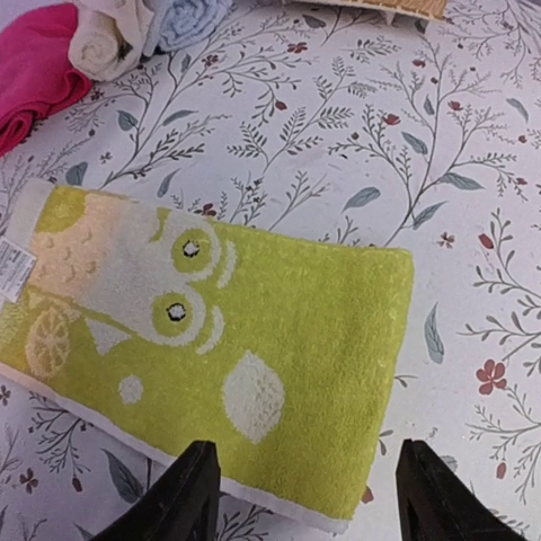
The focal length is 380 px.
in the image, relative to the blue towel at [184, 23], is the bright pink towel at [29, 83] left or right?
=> Left
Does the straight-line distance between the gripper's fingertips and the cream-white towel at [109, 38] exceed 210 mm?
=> Yes
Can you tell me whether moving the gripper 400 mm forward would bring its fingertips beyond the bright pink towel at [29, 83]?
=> Yes
